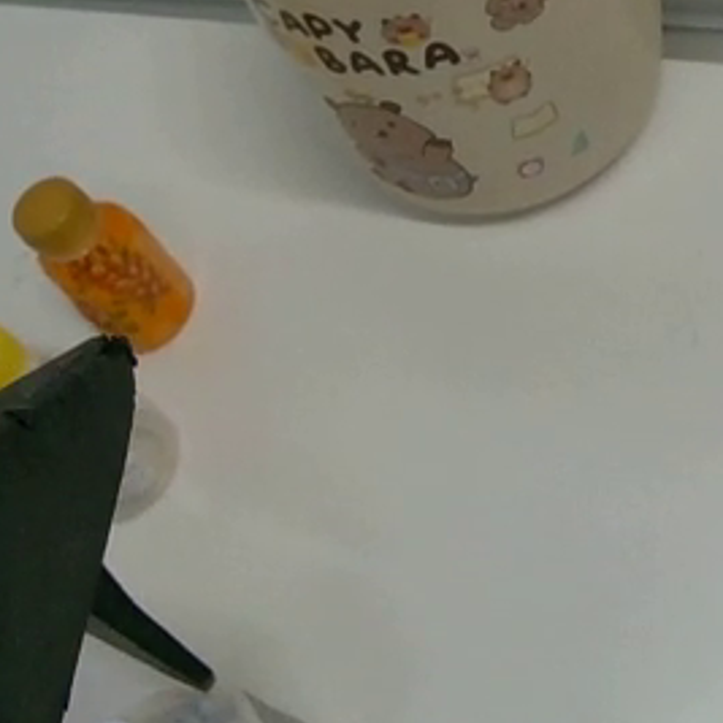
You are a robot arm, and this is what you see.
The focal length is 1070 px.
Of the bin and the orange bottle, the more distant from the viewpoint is the orange bottle.
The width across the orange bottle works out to 57 mm.
